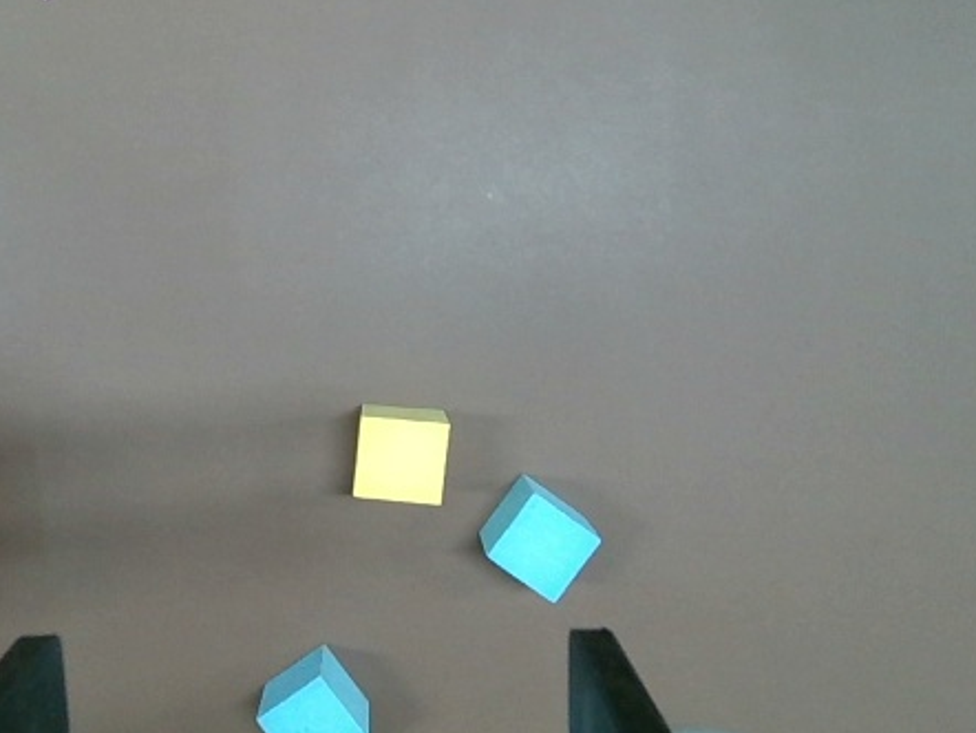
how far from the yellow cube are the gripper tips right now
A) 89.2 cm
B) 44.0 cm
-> B) 44.0 cm
